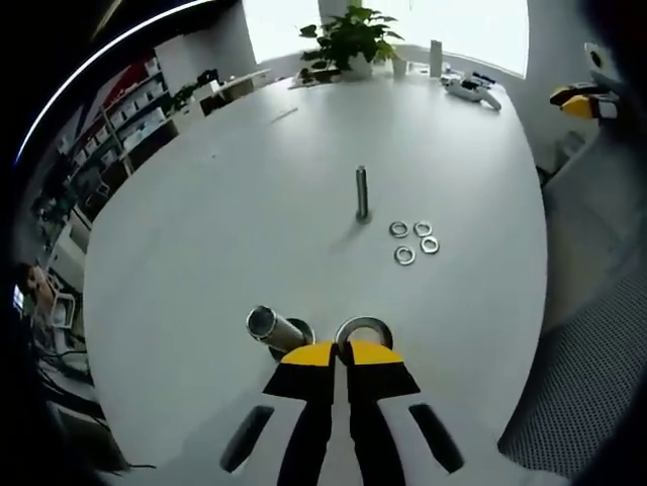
In camera coordinates, the point at <278, 182> has a depth of 279 mm.
In camera coordinates, the point at <219, 140> has a depth of 449 mm.
In camera coordinates, the point at <410, 307> has a depth of 161 mm.
In camera coordinates, the point at <354, 109> has a depth of 427 mm.
In camera coordinates, the point at <239, 320> has a depth of 171 mm.
